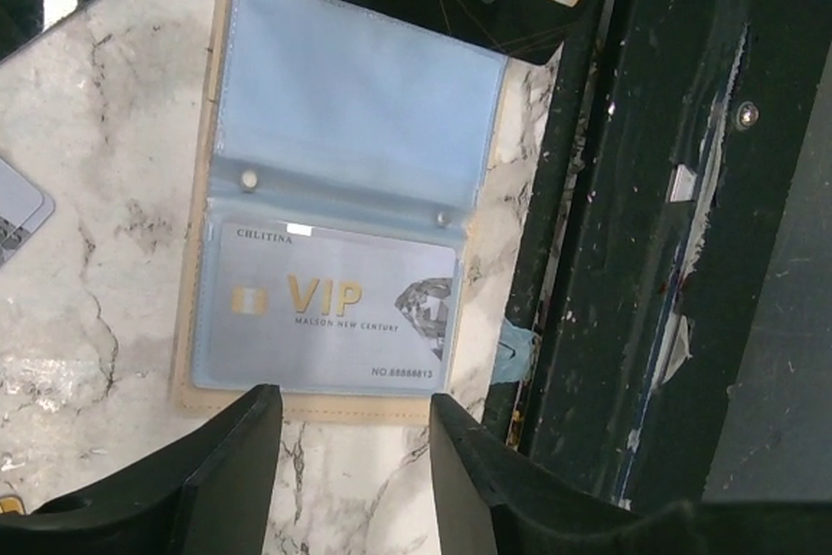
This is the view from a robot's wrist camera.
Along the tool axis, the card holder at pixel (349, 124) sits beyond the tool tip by 9.1 cm.
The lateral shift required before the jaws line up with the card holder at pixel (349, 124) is 0.2 cm left.
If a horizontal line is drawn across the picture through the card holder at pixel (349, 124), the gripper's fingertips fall below it.
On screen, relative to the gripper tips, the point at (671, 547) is lower.
